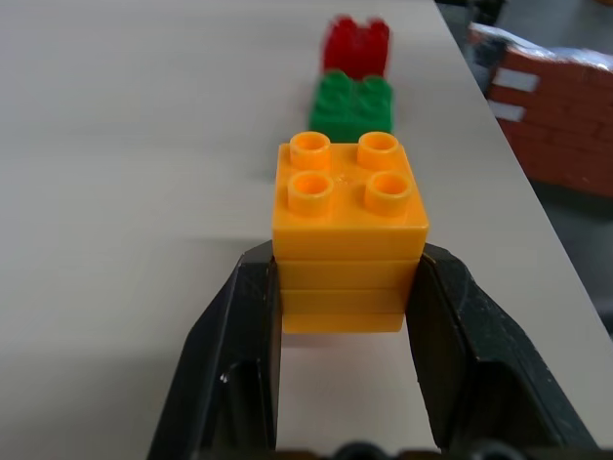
Operator: Which lies at the greater depth: the surface at (374,191) or the surface at (564,133)?
A) the surface at (374,191)
B) the surface at (564,133)
Robot: B)
Operator: From this vantage point, how far off is the surface at (176,269)?
A) 12.4 centimetres
B) 50.1 centimetres
C) 19.7 centimetres
D) 31.4 centimetres
Robot: A)
Operator: What distance separates the surface at (568,82) from the camera?
A) 162.5 centimetres
B) 95.6 centimetres
Robot: B)
Operator: I want to know how far the surface at (339,167) is from the surface at (374,191).
Robot: 1.7 centimetres
Operator: How far would I have to move to get from the surface at (176,269) to the surface at (282,198) in a straight line?
A) 3.0 centimetres
B) 1.6 centimetres
C) 5.7 centimetres
Robot: C)
Operator: Quick one: depth of the surface at (339,167)?
A) 18.8 centimetres
B) 9.3 centimetres
Robot: B)
Operator: How far away does the surface at (345,288) sit from the point where this was shot?
A) 8.9 centimetres
B) 4.7 centimetres
Robot: A)
